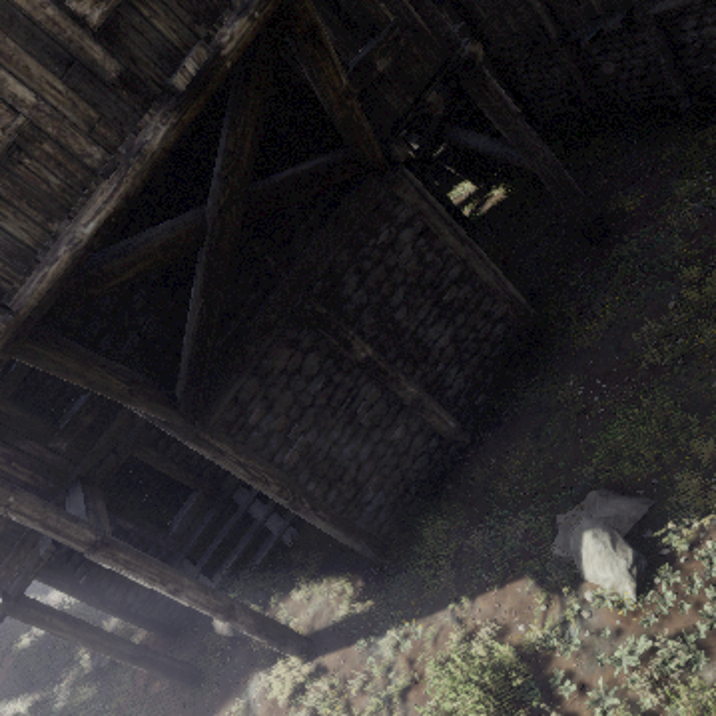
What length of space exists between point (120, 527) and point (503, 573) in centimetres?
929

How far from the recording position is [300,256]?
9.88 metres

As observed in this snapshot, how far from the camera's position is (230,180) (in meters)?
7.95

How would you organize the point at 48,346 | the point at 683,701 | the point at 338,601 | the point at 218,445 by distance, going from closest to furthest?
the point at 683,701, the point at 48,346, the point at 218,445, the point at 338,601

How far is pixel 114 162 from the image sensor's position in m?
6.71

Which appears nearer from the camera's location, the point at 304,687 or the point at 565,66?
the point at 304,687

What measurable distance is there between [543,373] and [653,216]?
3.74 m

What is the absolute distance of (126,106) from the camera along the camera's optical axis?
6779 millimetres

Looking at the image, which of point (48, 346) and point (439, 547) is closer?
point (48, 346)

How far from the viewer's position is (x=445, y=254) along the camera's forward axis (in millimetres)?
10795

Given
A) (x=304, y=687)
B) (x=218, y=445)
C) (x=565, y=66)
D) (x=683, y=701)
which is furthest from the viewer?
(x=565, y=66)

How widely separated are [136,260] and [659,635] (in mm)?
7277

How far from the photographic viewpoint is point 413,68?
1033 cm

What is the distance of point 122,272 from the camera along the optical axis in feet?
24.9

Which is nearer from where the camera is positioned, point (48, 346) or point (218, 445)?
point (48, 346)

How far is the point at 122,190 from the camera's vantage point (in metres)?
6.79

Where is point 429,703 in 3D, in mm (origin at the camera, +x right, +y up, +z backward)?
(1014, -4873, -8344)

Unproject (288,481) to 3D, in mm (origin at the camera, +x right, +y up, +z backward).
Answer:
(-1097, -2066, -10374)

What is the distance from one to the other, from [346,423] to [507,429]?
283cm

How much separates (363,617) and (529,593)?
360 centimetres

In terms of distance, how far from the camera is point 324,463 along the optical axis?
1060 cm

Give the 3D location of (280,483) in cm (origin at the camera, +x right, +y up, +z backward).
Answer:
(-122, -208, -1030)

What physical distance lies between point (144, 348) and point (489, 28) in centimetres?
1178
